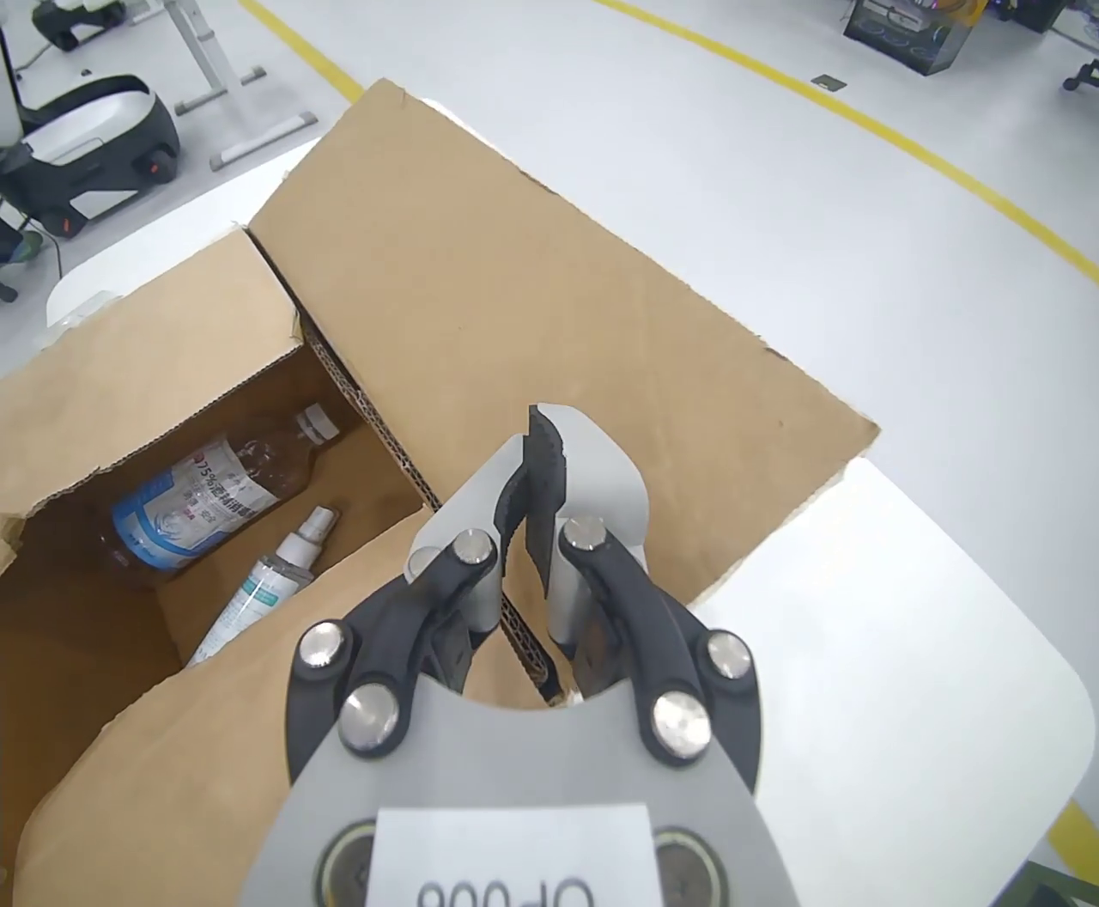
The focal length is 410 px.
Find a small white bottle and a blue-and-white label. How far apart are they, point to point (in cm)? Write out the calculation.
Small white bottle: at (276, 575), depth ≈ 27.6 cm
Blue-and-white label: at (203, 499), depth ≈ 28.0 cm
Offset across the image ≈ 7.5 cm
Depth offset = 28.0 - 27.6 = 0.4 cm
Total distance = √(offset across the image² + depth offset²) = √(7.5² + 0.4²) = 7.5 cm
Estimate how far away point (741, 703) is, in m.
0.061
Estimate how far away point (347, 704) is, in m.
0.056
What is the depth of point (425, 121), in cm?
20.0
